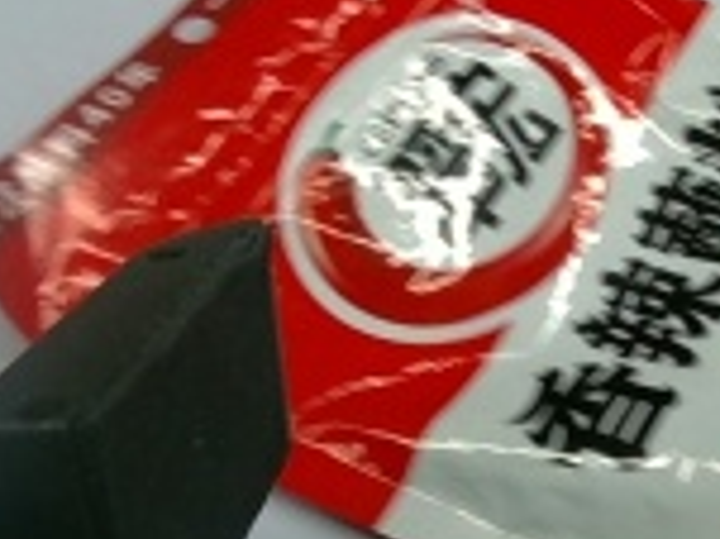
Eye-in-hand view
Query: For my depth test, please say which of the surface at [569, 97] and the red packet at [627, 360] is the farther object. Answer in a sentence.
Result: The surface at [569, 97] is the farther one.
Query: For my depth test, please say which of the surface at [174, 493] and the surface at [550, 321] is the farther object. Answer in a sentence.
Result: The surface at [550, 321] is the farther one.
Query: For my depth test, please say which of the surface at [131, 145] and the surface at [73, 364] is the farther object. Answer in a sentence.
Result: The surface at [131, 145] is the farther one.
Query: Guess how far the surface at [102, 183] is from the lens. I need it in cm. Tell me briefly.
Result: 21.8 cm, roughly.
